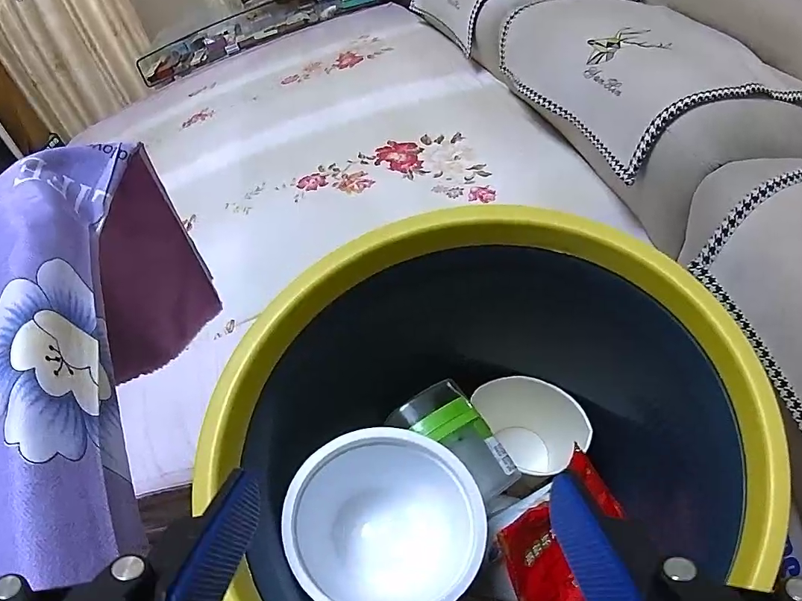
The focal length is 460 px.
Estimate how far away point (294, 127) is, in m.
1.171
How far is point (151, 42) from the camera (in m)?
1.815
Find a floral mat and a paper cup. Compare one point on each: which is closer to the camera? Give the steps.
Floral mat: pixel (333, 139), depth ≈ 109.3 cm
Paper cup: pixel (531, 426), depth ≈ 28.6 cm
Comparison: 28.6 < 109.3
Closer: paper cup
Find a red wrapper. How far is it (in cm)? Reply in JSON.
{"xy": [539, 568], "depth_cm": 21.5}
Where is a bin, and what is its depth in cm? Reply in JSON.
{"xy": [308, 367], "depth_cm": 21.4}
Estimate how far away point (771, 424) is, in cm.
13.3
